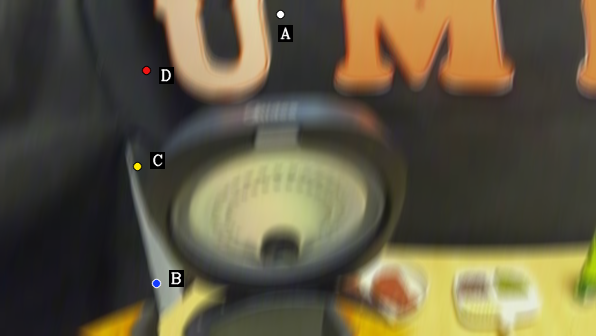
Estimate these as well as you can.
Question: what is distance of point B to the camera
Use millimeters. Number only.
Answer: 1314

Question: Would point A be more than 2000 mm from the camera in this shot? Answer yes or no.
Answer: no

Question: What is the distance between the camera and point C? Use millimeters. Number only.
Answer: 1101

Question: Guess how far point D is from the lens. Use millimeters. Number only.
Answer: 985

